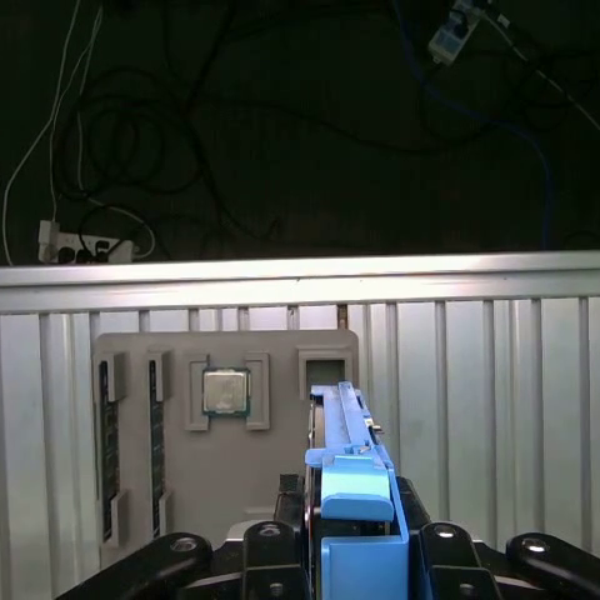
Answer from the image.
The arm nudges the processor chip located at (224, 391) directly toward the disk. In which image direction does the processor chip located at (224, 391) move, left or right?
right

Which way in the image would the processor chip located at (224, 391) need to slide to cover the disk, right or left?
right

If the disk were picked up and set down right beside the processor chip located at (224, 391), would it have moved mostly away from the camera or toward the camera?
away from the camera

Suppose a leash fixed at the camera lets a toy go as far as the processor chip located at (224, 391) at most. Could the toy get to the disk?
yes

